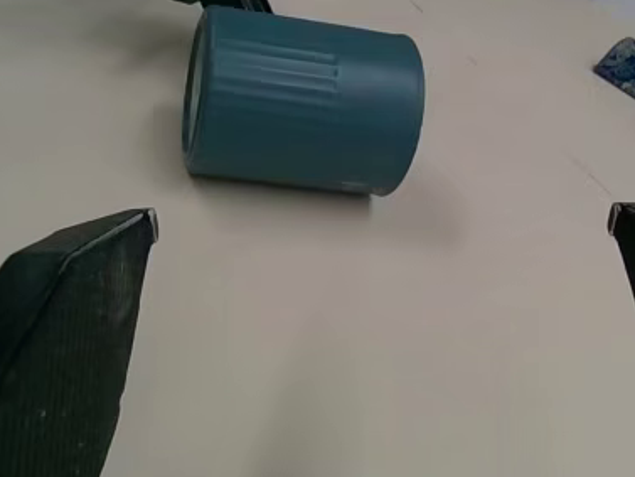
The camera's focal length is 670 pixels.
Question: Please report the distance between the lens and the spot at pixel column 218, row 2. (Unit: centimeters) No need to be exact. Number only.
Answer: 34

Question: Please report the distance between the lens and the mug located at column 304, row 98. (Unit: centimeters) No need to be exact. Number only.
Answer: 27

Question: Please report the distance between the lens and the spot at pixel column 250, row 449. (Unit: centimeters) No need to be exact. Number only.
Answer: 21

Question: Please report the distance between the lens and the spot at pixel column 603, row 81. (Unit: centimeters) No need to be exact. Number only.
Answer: 64

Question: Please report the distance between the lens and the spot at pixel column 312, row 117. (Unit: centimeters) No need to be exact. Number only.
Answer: 27

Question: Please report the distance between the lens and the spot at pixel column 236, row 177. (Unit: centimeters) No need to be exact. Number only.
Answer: 29

